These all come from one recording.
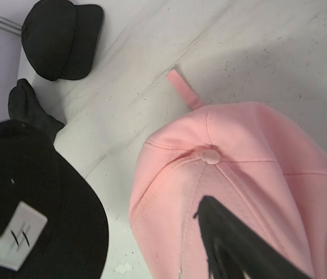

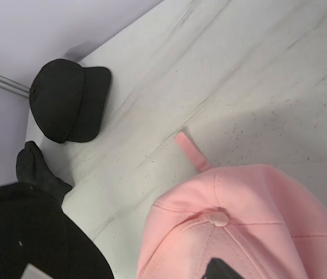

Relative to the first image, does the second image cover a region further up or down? Up
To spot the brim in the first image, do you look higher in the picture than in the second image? Yes
